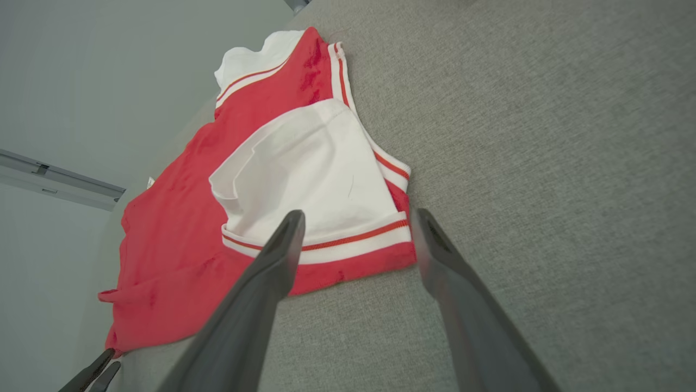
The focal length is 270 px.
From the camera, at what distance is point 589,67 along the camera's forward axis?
0.133m

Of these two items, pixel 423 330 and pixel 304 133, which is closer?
pixel 423 330

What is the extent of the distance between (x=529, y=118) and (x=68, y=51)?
3.273ft

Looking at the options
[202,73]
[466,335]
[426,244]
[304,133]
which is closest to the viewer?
[466,335]

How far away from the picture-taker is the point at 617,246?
0.112 m

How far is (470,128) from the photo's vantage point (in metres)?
0.159

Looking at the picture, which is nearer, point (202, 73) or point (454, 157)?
point (454, 157)

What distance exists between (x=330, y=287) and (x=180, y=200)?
256 mm

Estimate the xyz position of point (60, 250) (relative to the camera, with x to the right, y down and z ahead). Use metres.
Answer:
(-0.856, 0.167, 0.767)

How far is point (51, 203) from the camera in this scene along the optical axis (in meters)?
0.828

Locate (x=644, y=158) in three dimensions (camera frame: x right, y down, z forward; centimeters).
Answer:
(13.3, -1.6, 11.2)

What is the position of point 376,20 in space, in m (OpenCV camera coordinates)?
(0.027, -0.155, 0.237)

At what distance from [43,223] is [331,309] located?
109.8 centimetres

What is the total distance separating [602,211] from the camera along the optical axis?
117 mm

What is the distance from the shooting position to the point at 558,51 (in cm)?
14.3

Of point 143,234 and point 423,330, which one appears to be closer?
point 423,330

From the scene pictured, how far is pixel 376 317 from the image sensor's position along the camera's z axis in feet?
0.530

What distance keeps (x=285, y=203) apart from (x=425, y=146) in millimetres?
109

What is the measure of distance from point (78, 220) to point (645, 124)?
127.7 cm

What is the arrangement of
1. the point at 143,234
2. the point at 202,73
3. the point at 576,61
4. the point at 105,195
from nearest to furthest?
the point at 576,61 → the point at 143,234 → the point at 202,73 → the point at 105,195

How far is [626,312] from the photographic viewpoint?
107mm

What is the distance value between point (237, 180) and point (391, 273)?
119 millimetres

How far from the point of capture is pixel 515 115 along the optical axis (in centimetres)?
14.7
